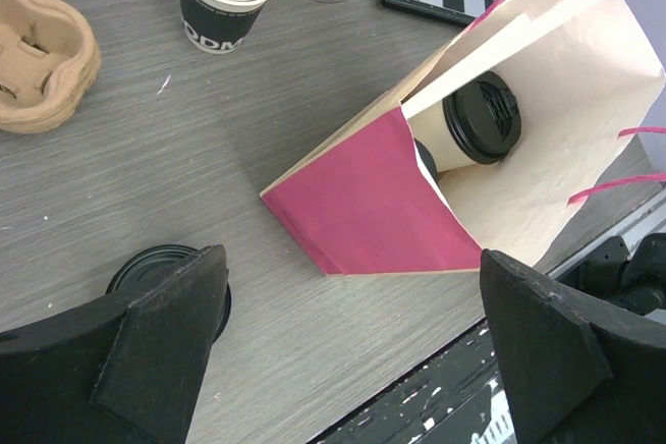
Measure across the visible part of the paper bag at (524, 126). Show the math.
Physical size: about 30.6 cm
Endpoints: (339, 273), (643, 32)
Apparent size = sqrt((643 - 339)^2 + (273 - 32)^2) = 388 px
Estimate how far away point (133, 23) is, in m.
0.429
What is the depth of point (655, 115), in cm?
73.6
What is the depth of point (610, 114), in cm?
32.3
